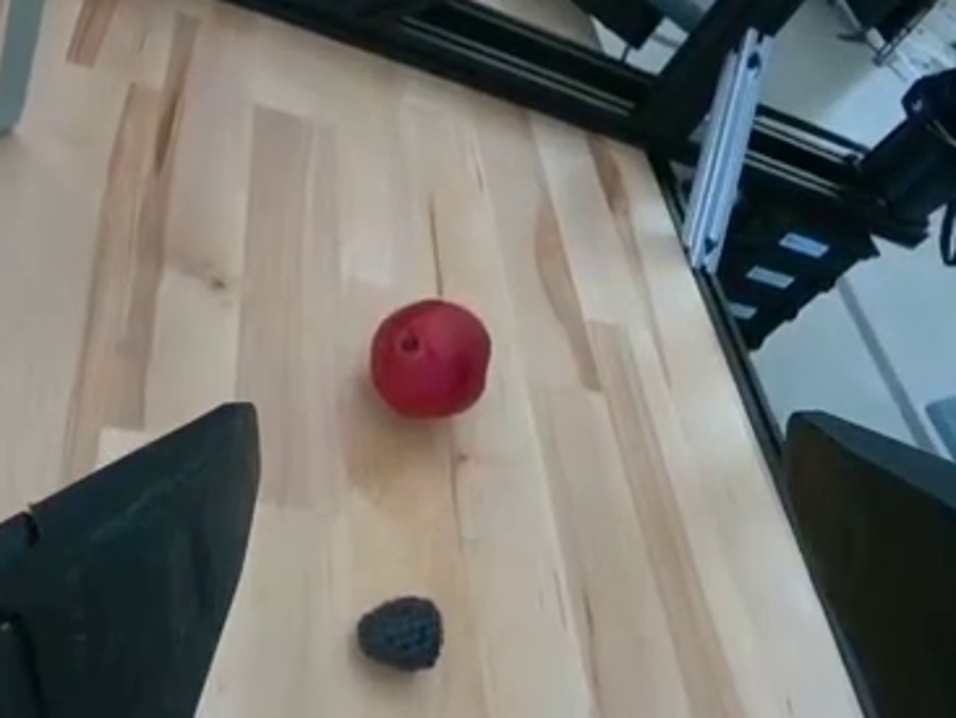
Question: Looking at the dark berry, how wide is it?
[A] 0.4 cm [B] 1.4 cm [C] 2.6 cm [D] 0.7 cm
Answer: C

